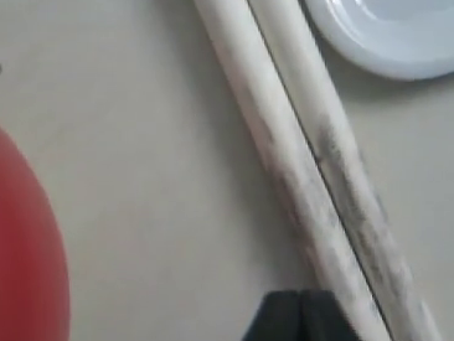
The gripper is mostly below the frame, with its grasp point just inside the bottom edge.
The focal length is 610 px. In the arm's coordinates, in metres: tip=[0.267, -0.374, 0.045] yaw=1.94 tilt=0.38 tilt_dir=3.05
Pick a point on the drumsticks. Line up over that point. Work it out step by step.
Drumsticks: at (277, 145)
Going straight down, the gripper lands at: (263, 278)
Error right in the picture ≈ 0.003 m
Error up in the picture ≈ 0.038 m
Picture right, in the arm's axes = (cos(yaw), sin(yaw)) = (cos(1.94), sin(1.94)) = (-0.361, 0.933)
Picture up, in the arm's axes = (-sin(yaw), cos(yaw)) = (-0.933, -0.361)
Move = error right × picture right + error up × picture up = 0.003 × (-0.361, 0.933) + 0.038 × (-0.933, -0.361) = (-0.037, -0.011) m
New position = tip + move = (0.267, -0.374) + (-0.037, -0.011) = (0.230, -0.385) m
Distance to move = √((-0.037)² + (-0.011)²) = 0.039 m
Lined up already (within 0.02 m)? 0.039 ≥ 0.02, so no
